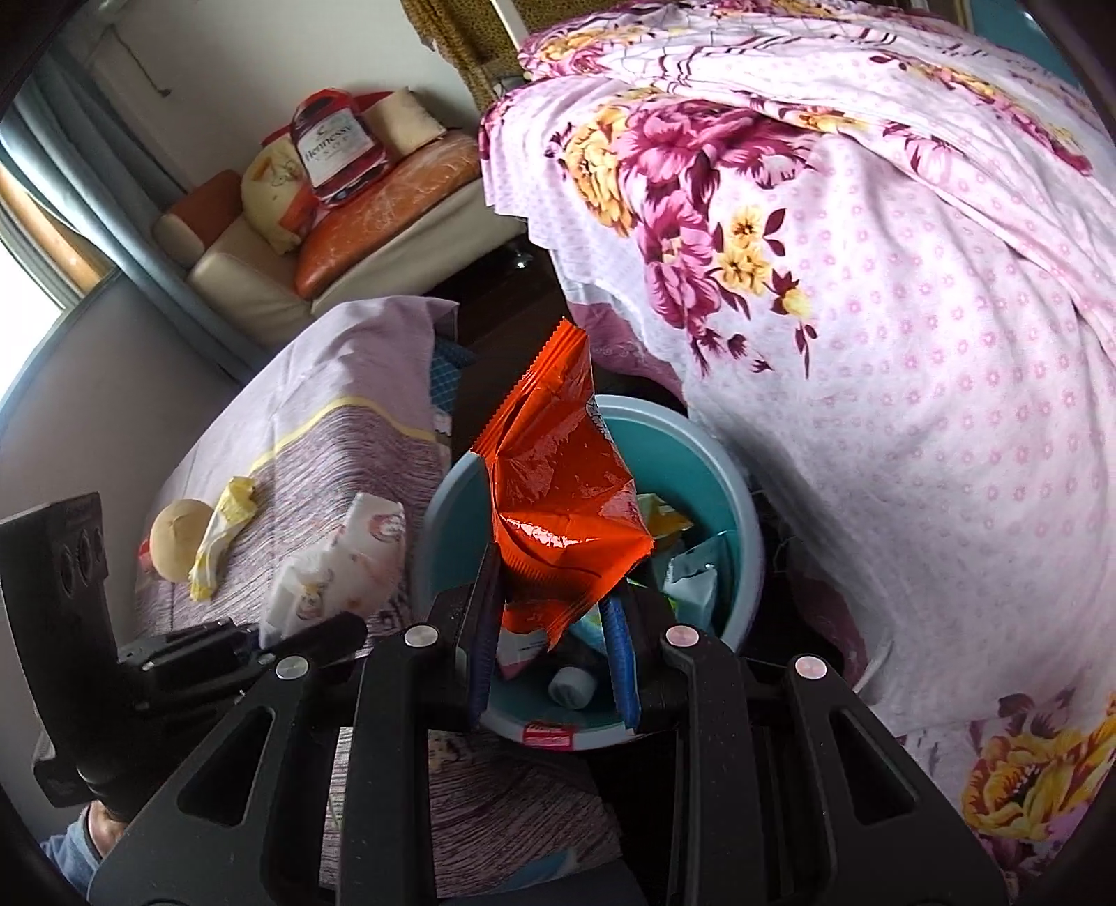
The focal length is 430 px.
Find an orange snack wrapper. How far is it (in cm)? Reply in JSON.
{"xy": [559, 502], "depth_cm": 11.6}
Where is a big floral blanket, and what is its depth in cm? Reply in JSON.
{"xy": [907, 314], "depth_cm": 12.1}
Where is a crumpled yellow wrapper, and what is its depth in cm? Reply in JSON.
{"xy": [220, 530], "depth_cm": 30.2}
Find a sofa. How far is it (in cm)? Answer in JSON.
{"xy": [280, 272], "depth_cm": 97.4}
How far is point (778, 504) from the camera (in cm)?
29.2
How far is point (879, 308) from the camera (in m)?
0.131
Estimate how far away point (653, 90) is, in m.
0.292
